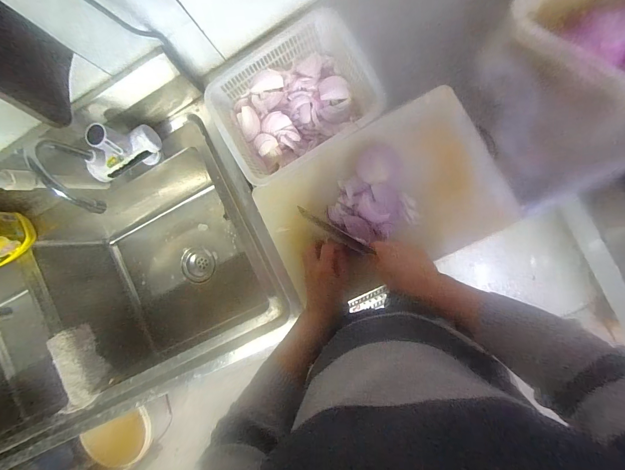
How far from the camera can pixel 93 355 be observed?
73.7 centimetres

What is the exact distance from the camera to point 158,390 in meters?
0.675

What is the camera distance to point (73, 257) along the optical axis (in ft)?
2.923

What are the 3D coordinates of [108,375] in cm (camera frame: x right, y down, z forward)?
(-48.2, 33.2, 73.2)

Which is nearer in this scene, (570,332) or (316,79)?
(570,332)

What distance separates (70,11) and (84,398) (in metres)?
0.743

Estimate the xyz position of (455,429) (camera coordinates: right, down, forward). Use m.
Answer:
(0.139, 0.190, 0.303)

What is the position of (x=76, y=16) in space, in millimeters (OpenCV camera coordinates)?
(-346, -319, 454)

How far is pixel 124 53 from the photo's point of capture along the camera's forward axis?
56.2 centimetres

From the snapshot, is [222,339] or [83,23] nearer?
[83,23]

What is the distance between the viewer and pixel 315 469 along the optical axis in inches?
12.07

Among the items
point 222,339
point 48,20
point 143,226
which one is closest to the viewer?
point 48,20

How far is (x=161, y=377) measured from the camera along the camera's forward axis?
690 millimetres

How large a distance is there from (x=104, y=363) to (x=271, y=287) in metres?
0.459

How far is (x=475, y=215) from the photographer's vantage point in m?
0.604

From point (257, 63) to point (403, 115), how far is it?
1.016 ft

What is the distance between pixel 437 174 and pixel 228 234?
59.9 cm

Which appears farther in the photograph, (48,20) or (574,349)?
(48,20)

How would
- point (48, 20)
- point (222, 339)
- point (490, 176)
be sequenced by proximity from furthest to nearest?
point (222, 339) → point (490, 176) → point (48, 20)

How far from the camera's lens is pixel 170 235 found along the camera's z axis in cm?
100.1

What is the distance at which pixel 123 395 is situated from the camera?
0.700 m

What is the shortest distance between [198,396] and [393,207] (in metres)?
1.408

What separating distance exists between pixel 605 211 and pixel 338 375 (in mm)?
1032
